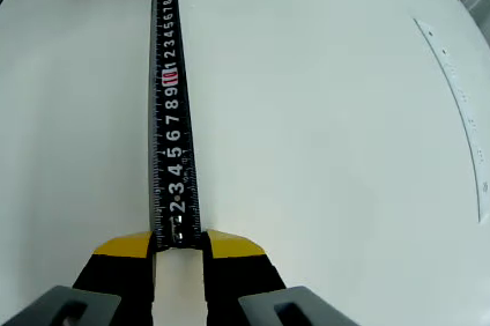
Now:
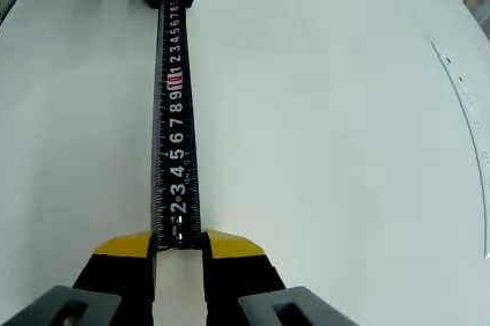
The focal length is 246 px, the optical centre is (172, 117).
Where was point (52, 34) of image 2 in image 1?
[51, 10]
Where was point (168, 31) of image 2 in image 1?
[161, 3]
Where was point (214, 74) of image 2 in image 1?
[205, 41]
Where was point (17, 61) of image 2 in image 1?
[17, 36]
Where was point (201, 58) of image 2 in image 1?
[193, 27]
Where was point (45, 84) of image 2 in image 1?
[44, 54]
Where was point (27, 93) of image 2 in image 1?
[26, 62]
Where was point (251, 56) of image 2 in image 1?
[239, 26]
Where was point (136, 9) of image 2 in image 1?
out of view
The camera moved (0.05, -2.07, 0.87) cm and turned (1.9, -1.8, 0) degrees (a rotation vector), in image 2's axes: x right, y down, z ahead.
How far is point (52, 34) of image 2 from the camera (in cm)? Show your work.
In image 1: (51, 10)
Lens distortion: too large to triangulate
Depth by eye ≈ 20.9 cm
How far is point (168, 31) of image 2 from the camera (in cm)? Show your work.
In image 1: (161, 3)
Lens distortion: too large to triangulate
Depth by eye ≈ 17.2 cm
